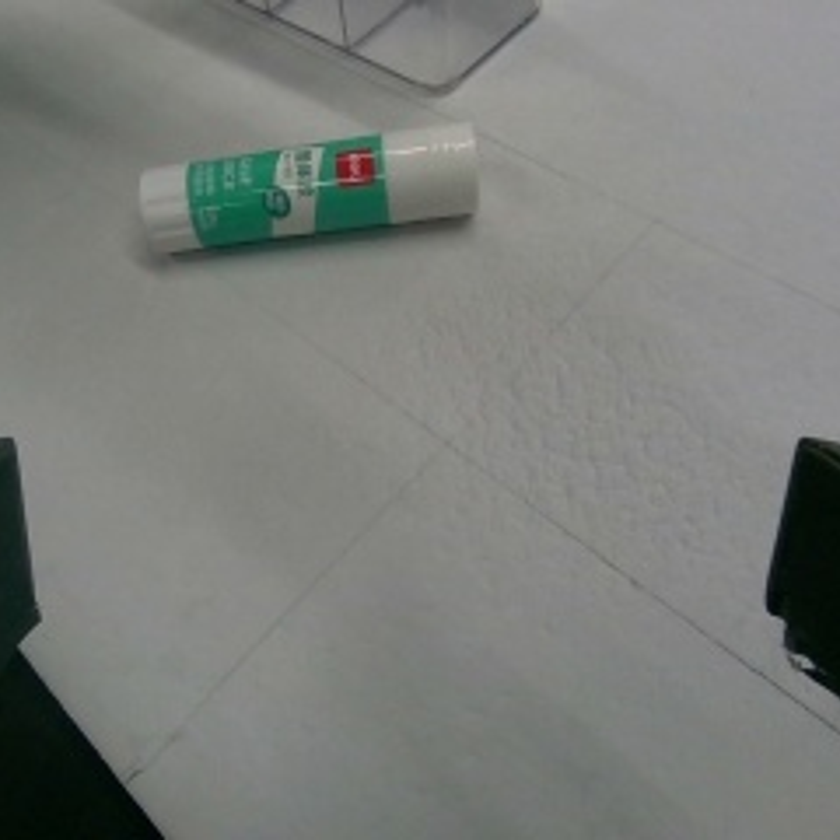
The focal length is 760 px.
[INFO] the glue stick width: 2.3 centimeters
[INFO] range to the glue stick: 21.2 centimeters
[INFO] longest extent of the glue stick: 9.5 centimeters
